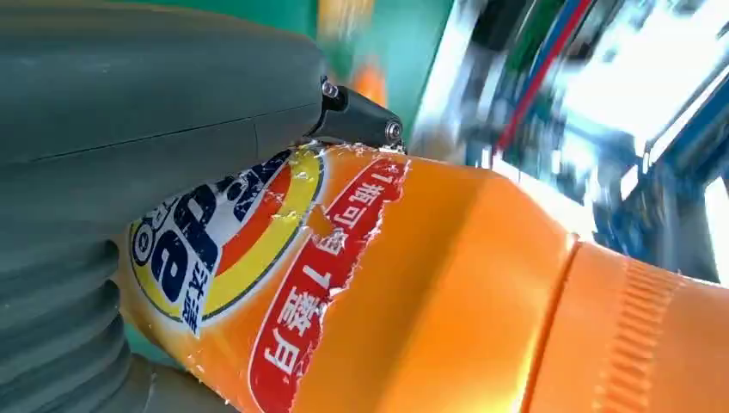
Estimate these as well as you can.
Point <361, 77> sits 61.0 centimetres from the camera.
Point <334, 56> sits 52.6 centimetres from the camera.
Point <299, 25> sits 43.8 centimetres from the camera.
